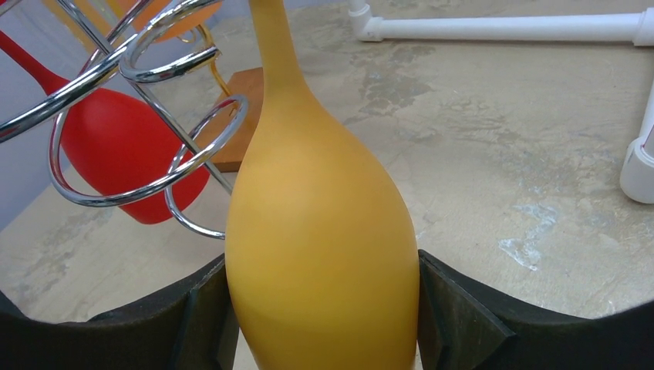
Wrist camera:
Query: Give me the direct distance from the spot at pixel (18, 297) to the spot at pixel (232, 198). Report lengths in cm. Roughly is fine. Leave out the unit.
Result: 53
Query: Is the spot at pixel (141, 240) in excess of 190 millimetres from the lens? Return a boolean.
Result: True
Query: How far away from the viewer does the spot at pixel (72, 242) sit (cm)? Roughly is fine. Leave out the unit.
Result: 47
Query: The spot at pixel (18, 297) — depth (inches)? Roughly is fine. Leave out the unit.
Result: 17
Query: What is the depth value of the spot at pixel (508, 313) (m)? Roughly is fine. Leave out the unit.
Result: 0.08
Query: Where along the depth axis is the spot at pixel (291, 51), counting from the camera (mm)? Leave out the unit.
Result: 91
